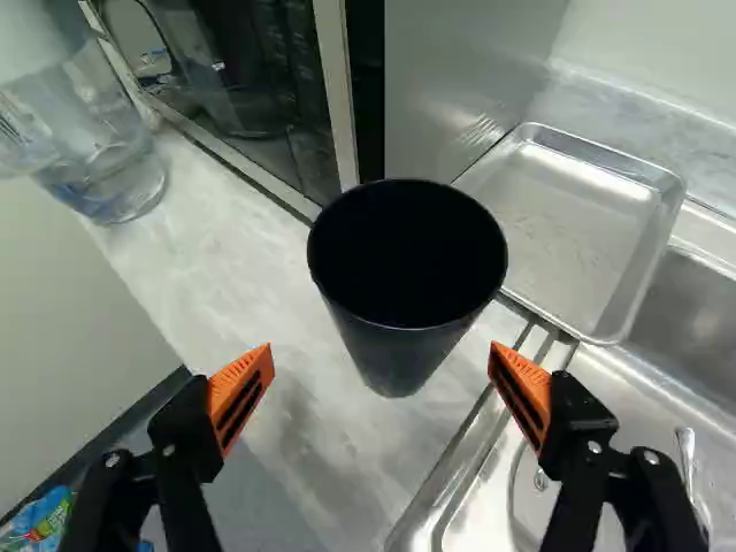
- Range to the cup at pixel column 401, row 351? I need it in cm. Digits only.
= 12.3
- Farther one, the tray at pixel column 564, row 220 or the surface at column 549, row 145?
= surface at column 549, row 145
- i need the depth for the surface at column 666, row 254
I need it in cm. Digits only.
= 33.8
